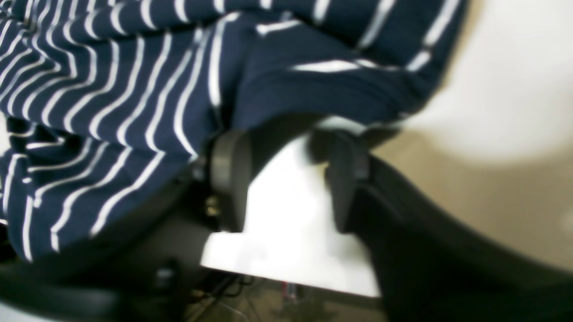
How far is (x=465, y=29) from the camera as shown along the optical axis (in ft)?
0.418

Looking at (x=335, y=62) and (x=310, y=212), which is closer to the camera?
(x=335, y=62)

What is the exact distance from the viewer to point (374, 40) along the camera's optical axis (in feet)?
0.369

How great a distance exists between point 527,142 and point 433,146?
0.042m

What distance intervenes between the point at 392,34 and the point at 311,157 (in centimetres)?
7.6

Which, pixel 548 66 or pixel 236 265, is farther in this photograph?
pixel 236 265

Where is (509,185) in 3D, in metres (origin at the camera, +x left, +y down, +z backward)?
(-0.114, 0.012, -0.125)

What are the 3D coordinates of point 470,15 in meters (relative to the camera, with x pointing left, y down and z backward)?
(-0.095, -0.076, -0.126)

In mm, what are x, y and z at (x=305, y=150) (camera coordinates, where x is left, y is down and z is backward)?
(-11, -7, -150)

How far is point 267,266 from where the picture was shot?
17.6 centimetres

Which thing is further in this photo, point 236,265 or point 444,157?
point 236,265

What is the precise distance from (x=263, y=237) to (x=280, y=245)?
1.4 centimetres

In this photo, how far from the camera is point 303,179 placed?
162mm

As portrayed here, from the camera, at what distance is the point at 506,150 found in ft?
0.409

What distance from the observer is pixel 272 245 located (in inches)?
6.84

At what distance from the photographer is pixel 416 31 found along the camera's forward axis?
0.357 ft

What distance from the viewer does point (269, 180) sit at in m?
0.170

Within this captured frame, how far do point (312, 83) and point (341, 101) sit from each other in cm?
1.5

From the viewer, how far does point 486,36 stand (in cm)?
12.5

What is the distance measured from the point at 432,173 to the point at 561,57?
0.261 ft

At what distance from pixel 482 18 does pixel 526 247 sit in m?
0.120
